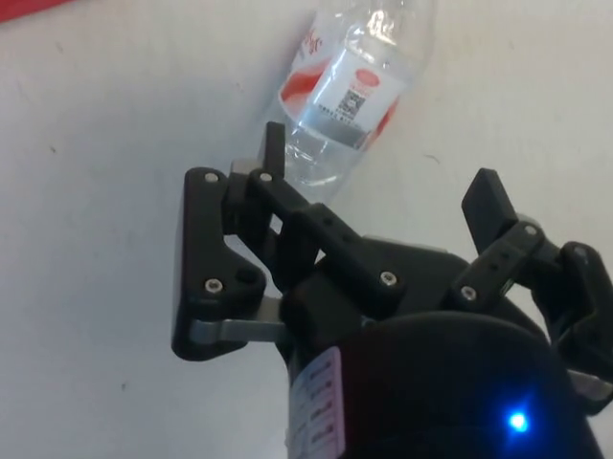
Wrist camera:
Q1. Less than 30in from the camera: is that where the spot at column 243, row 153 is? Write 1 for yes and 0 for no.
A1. 1

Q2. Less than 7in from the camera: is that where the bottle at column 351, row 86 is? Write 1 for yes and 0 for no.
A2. 0

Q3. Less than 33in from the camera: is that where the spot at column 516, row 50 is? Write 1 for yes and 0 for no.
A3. 1

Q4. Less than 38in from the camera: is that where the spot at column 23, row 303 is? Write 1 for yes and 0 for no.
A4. 1

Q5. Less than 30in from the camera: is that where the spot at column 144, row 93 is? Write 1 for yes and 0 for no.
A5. 1

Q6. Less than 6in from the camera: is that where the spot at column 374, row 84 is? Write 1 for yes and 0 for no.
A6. 0

